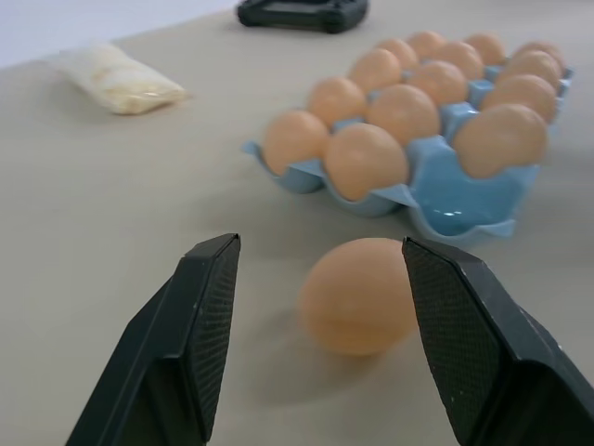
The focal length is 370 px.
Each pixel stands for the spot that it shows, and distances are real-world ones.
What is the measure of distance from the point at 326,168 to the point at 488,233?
80 mm

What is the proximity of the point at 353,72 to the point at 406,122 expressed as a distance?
74 mm

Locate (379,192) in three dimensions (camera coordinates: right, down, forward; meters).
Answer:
(0.039, -0.015, 0.174)

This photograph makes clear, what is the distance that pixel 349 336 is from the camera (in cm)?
11.6

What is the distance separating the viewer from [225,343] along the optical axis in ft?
0.273

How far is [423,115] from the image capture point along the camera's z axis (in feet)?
0.661

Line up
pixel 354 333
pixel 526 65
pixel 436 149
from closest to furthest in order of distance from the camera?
1. pixel 354 333
2. pixel 436 149
3. pixel 526 65

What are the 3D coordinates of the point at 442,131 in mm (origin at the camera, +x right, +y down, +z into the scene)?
(84, -54, 210)

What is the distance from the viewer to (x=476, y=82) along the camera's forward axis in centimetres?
25.1

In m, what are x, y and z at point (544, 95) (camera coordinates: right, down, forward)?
(0.148, -0.077, 0.215)

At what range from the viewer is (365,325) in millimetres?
114

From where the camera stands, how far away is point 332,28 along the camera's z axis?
0.517 m

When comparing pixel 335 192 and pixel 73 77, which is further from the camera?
pixel 73 77

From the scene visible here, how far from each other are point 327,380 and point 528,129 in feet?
0.520

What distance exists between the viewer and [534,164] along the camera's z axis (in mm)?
183

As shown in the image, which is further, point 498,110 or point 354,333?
point 498,110

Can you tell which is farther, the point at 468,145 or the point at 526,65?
the point at 526,65

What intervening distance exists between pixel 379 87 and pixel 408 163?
3.23 inches

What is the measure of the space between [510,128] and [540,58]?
0.384 ft

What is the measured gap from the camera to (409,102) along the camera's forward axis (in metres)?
0.204

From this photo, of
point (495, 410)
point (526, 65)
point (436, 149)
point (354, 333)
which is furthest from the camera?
point (526, 65)

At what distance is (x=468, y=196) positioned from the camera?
0.185 metres
